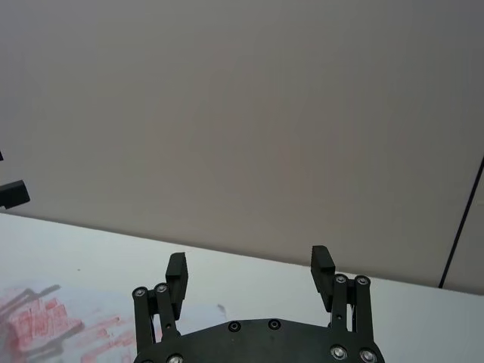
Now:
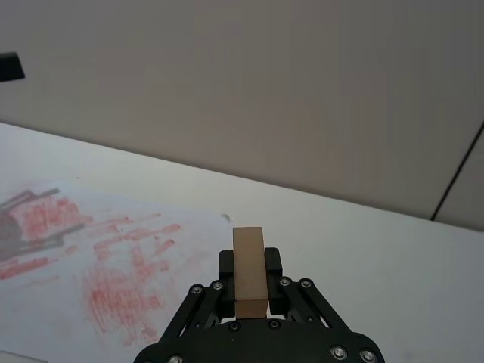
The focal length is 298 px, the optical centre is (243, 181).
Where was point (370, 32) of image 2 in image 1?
[345, 117]
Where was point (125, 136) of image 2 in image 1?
[118, 222]
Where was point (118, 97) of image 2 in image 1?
[110, 186]
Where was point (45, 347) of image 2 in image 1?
out of view
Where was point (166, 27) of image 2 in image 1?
[154, 122]
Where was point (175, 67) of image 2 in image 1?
[164, 157]
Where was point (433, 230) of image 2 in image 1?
[440, 301]
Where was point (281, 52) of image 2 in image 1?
[264, 138]
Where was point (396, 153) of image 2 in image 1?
[388, 224]
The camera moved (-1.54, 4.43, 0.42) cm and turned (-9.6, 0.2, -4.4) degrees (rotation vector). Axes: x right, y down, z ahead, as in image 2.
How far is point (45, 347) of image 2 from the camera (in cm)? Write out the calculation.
Match in image 1: out of view, so can't triangulate
Estimated depth ≈ 24.2 cm
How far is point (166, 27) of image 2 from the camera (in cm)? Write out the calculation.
Match in image 1: (154, 122)
Lens distortion: small
Without the rotation = (154, 122) rotated by (9.6, -0.2, 4.4) degrees = (155, 61)
Parallax in y = 61 - 27 = 34 px
Pixels from centre = 61 - 181 = -120 px
Depth = (focal length × move down - pixels from centre × move ahead) / parallax = (298 × 4.43 - (-120) × 0.42) / 34 = (1320.14 - (-50.4)) / 34 = 1370.54 / 34 = 40.3 cm
